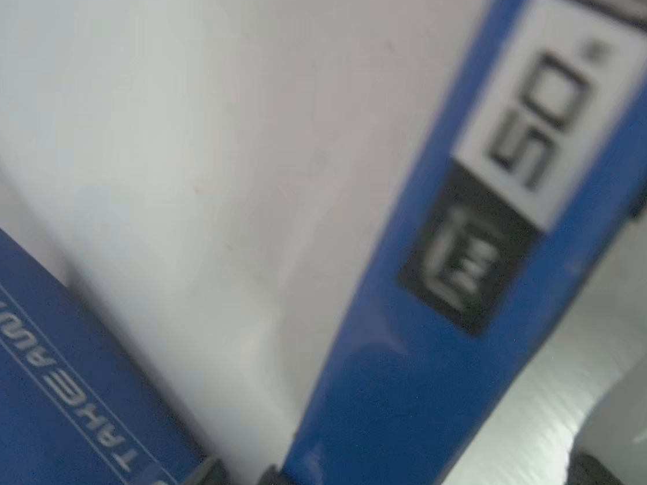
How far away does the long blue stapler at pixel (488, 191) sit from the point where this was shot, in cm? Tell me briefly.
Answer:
Looks like 5.5cm.
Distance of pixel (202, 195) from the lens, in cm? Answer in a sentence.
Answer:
It's about 13.6cm away.
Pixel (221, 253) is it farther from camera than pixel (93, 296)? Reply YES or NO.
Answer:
NO
